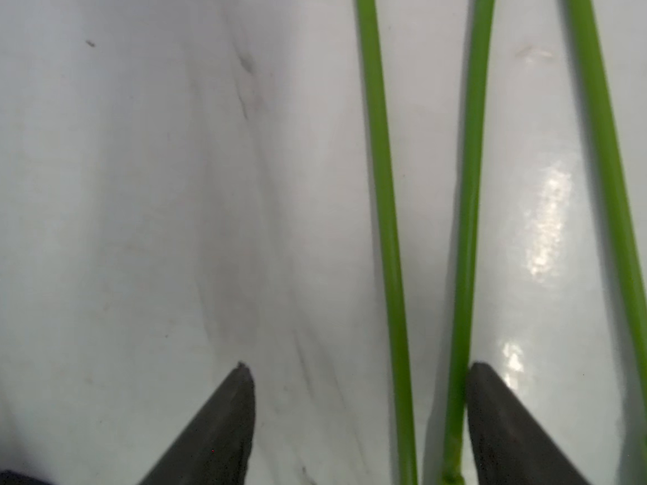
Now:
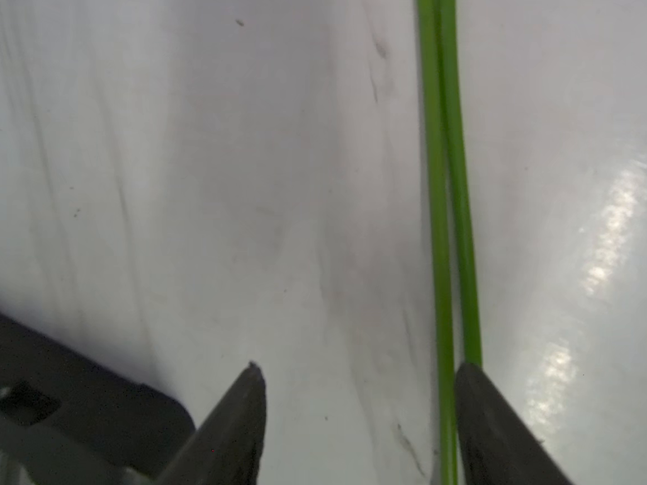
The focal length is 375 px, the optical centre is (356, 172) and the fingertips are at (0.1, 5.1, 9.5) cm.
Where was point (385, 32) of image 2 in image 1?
[248, 45]
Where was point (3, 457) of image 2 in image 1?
out of view
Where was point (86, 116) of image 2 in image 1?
out of view
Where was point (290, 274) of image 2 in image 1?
[171, 317]
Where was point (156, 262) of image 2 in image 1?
[14, 323]
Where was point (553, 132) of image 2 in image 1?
[428, 138]
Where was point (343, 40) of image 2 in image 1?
[205, 56]
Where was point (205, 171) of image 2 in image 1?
[65, 213]
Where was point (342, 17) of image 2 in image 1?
[202, 32]
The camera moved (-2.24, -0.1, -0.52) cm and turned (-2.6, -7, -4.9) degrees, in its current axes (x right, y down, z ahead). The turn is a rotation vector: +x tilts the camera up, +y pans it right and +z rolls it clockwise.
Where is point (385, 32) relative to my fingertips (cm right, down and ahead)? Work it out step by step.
Same point in image 1: (248, 45)
Lens distortion: small
With the camera's turn undone = (248, 45) rotated by (2.6, 7, 4.9) degrees = (306, 22)
Shift in x = 306 − 385 = -79 px
Pixels from centre = 306 − 356 = -50 px
Depth = (focal length × move right − pixels from centre × move ahead) / shift = (375 × (-2.24) − (-50) × (-0.52)) / (-79) = (-840 − 26) / (-79) = -866 / (-79) = 11.0 cm
Right of the camera ≈ 0.9 cm
Down from the camera ≈ -3.8 cm
From the fingertips = (right, down, depth) − fingertips = (0.9, -3.8, 11.0) − (0.1, 5.1, 9.5) = (0.8, -8.9, 1.5) cm
Is that point where the fingertips would close? no
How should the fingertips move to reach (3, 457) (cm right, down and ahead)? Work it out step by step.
Same point in image 1: out of view, so can't triangulate
Estimated depth ≈ 13.8 cm
Right of the camera ≈ -13.0 cm
Down from the camera ≈ 9.8 cm
From the fingertips = (right, down, depth) − fingertips = (-13.0, 9.8, 13.8) − (0.1, 5.1, 9.5) = (-13.1, 4.7, 4.3) cm
Is that point where the fingertips would close? no
